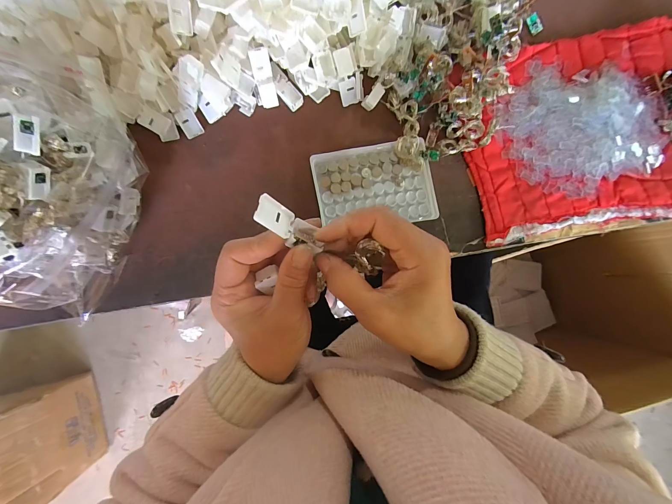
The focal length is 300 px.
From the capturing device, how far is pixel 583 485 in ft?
0.527

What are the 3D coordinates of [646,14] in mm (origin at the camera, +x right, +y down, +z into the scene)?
(364, -278, 356)

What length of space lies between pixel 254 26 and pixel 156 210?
0.212m

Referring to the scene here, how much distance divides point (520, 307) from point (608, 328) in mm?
213

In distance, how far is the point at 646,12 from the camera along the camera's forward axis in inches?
14.08

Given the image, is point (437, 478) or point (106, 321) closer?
point (437, 478)

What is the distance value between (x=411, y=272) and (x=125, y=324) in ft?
3.822

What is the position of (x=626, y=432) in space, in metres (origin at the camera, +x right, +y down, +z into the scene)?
(0.239, 0.149, 0.251)

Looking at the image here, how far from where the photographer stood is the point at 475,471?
0.164m

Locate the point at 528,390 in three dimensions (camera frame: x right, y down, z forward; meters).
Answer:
(0.151, 0.109, 0.238)

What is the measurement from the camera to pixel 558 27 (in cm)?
35.6

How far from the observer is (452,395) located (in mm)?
227

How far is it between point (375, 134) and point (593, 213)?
0.859ft

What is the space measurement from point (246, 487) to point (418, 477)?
0.110 metres

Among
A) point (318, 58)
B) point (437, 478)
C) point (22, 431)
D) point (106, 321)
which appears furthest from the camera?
point (106, 321)

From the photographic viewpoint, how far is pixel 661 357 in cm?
70.7

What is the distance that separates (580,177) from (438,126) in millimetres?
171

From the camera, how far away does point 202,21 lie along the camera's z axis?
0.280m

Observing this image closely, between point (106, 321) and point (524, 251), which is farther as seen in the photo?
point (106, 321)

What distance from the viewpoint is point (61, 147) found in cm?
23.5

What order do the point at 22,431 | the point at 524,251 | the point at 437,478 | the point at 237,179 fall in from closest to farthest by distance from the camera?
the point at 437,478 → the point at 237,179 → the point at 524,251 → the point at 22,431

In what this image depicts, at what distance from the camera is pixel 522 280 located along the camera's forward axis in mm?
978

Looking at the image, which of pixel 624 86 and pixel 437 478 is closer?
pixel 437 478
